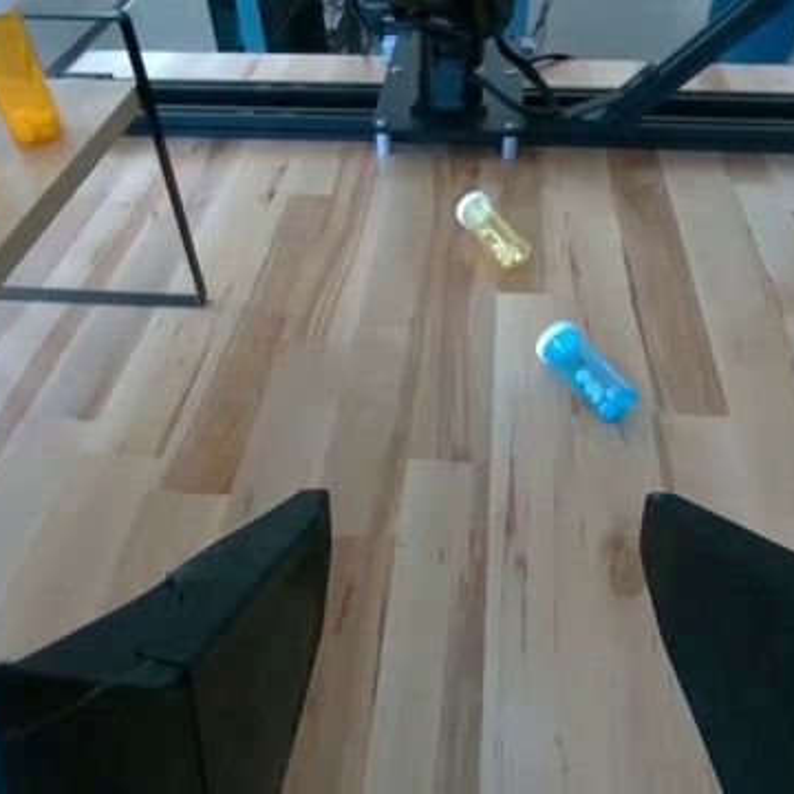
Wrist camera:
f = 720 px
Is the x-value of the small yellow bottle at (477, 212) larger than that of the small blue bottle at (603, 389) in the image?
no
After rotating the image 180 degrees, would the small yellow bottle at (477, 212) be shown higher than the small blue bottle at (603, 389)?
no
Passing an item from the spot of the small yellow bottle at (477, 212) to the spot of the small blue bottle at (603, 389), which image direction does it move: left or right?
right
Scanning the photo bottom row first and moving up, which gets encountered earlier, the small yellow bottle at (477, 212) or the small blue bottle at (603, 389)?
the small blue bottle
